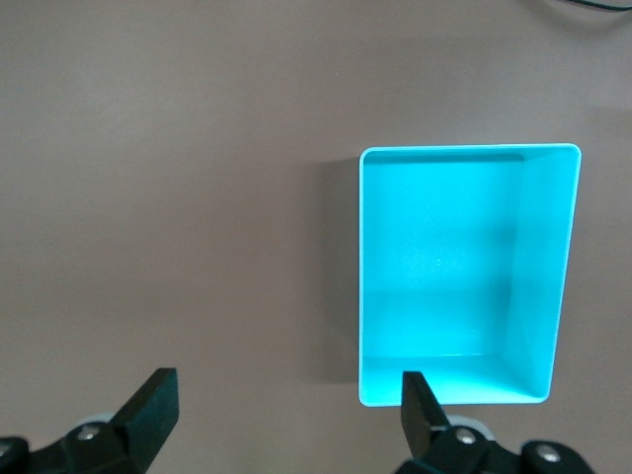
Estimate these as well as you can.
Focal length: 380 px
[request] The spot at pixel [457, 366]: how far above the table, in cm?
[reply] around 2.1 centimetres
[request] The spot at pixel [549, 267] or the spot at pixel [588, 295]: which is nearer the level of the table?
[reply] the spot at pixel [588, 295]
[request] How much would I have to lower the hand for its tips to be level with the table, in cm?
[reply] around 37.5 centimetres
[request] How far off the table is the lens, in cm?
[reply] around 52.1 centimetres
